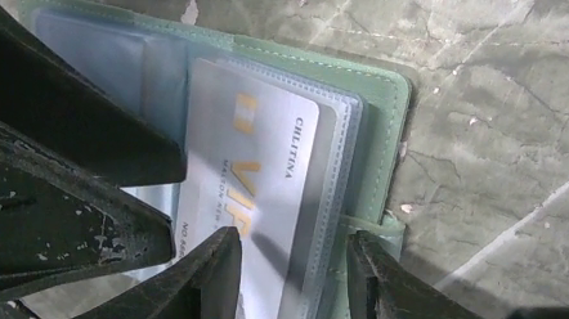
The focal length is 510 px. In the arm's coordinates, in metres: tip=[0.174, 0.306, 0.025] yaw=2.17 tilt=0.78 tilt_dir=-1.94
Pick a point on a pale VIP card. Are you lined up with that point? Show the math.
Pale VIP card: pixel (249, 138)
Where the gripper would land if lowered vertically: (302, 235)
Offset right in the picture ~ -0.019 m
Offset up in the picture ~ 0.027 m
Picture right, in the arm's axes = (cos(yaw), sin(yaw)) = (cos(2.17), sin(2.17)) = (-0.564, 0.826)
Picture up, in the arm's axes = (-sin(yaw), cos(yaw)) = (-0.826, -0.564)
Move = offset right * picture right + offset up * picture up = -0.019 * (-0.564, 0.826) + 0.027 * (-0.826, -0.564) = (-0.012, -0.031) m
Target = tip + move = (0.174, 0.306) + (-0.012, -0.031) = (0.162, 0.275) m
Distance to move = sqrt((-0.012)**2 + (-0.031)**2) = 0.033 m
Lined up (within 0.02 m)? 0.033 >= 0.02, so no
